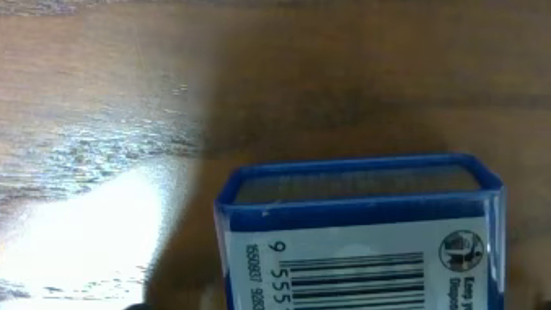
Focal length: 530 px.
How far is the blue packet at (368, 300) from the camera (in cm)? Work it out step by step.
Real size: about 3.8 cm
Opposite edges: (229, 300), (502, 300)
Apparent size = 502 - 229 = 273 px
Depth = focal length * real size / apparent size = 530 * 3.8 / 273 = 7.4 cm
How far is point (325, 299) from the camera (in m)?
0.071
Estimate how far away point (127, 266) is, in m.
0.095
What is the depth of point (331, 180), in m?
0.079
